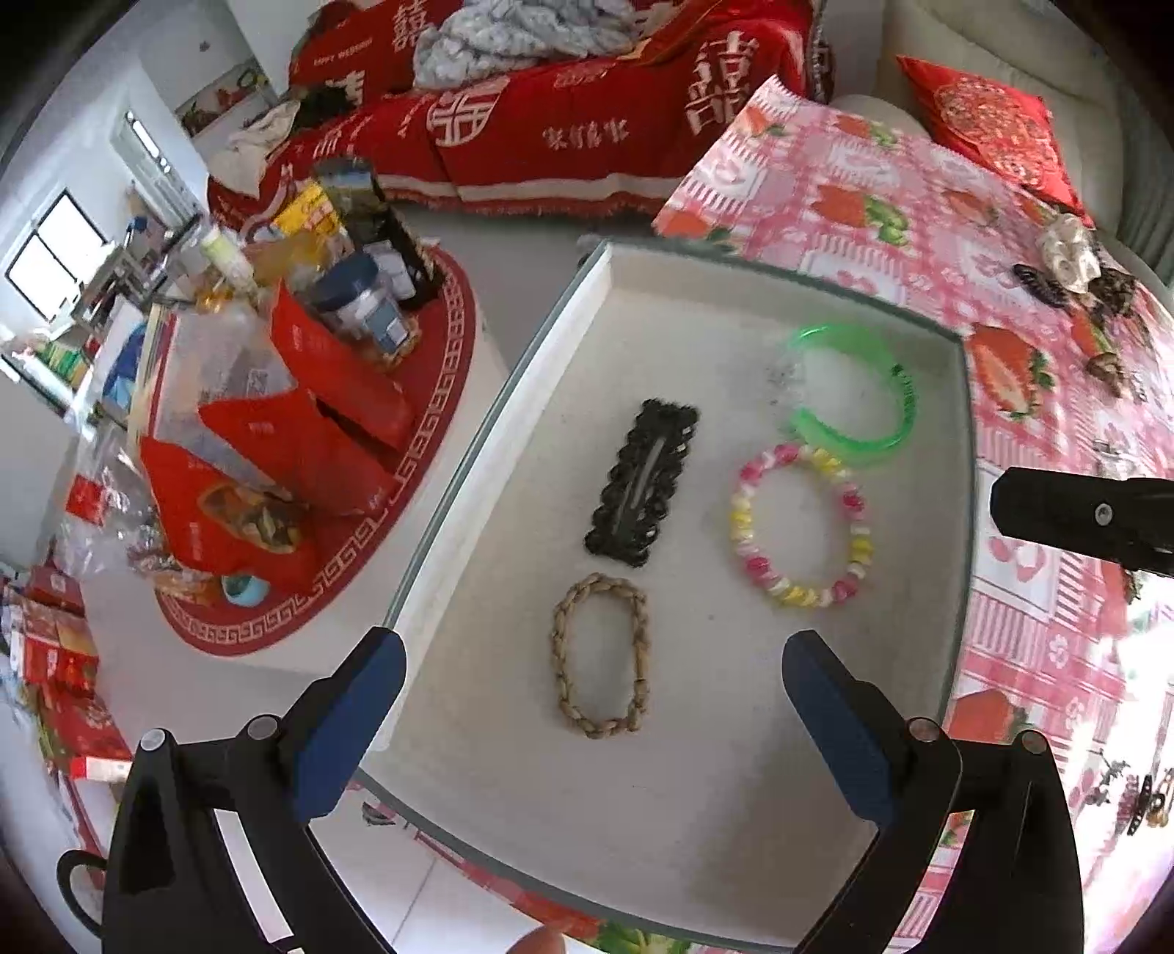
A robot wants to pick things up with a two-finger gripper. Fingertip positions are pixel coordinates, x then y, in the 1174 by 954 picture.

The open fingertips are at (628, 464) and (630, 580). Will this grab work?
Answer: No

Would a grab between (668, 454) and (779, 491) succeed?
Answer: No

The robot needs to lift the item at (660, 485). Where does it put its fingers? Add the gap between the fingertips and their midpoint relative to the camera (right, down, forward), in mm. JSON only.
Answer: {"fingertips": [[592, 460], [703, 494]], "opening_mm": 51, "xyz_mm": [24, -11, 194]}

